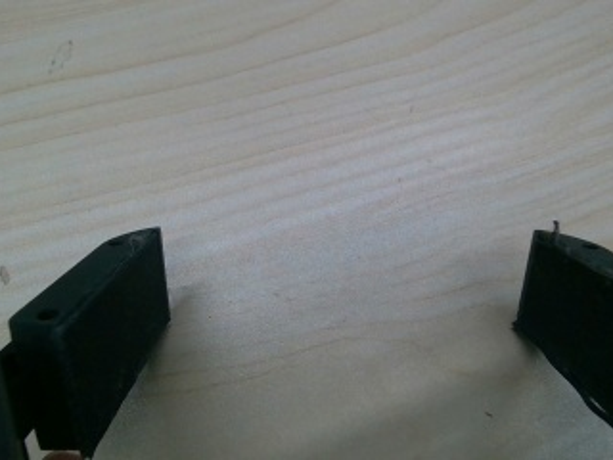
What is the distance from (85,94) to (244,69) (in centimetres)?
5.4

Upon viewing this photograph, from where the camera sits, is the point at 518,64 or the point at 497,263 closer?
the point at 497,263

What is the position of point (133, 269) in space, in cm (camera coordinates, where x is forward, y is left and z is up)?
(7.7, 3.2, -0.7)

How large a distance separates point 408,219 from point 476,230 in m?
0.018

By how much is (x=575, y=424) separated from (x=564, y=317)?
0.116 ft

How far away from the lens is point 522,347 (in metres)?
0.100

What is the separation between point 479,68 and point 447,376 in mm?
106

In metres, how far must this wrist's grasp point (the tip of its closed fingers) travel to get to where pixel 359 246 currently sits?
0.006

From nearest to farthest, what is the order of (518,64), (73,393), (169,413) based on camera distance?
(73,393) < (169,413) < (518,64)

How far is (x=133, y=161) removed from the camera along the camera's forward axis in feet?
0.415

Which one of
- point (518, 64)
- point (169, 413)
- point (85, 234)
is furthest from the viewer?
point (518, 64)

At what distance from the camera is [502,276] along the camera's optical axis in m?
0.108

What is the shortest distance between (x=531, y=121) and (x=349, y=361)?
0.316 ft

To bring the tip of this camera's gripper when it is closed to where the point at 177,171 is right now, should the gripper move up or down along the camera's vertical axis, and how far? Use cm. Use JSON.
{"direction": "up", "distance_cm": 2.5}

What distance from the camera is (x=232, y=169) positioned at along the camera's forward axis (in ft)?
0.410

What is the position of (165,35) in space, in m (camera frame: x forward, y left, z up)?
(0.154, 0.052, 0.072)

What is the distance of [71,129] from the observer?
133 mm

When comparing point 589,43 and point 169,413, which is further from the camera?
point 589,43

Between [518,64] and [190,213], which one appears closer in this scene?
[190,213]

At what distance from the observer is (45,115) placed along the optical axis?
136mm

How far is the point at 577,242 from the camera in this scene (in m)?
0.078

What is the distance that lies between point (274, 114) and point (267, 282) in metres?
0.058

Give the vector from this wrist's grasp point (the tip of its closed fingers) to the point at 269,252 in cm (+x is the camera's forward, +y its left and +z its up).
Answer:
(-0.1, 2.0, 0.2)

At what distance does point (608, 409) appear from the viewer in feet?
0.218

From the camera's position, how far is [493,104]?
13.6 cm

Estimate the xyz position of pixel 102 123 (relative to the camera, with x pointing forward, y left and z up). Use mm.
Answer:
(134, 66, 34)

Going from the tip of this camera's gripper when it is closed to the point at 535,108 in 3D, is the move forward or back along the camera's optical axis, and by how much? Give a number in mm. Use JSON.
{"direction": "forward", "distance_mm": 22}
